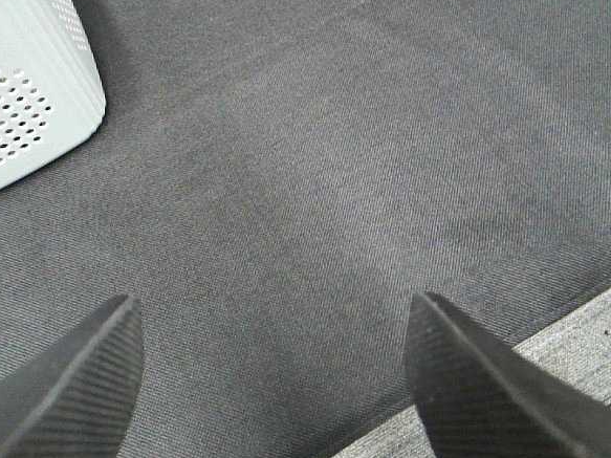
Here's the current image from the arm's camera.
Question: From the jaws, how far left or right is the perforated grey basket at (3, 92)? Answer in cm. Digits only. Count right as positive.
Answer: -17.4

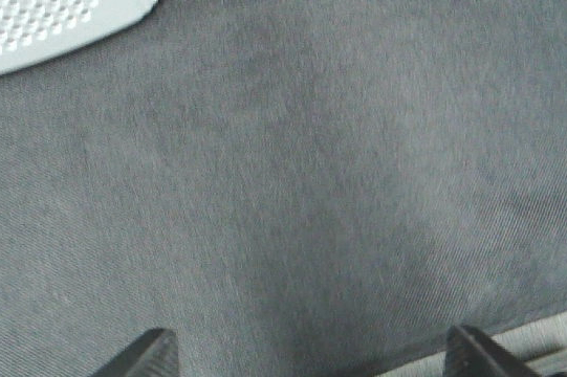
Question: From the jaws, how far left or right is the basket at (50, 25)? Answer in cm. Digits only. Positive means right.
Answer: -16.5

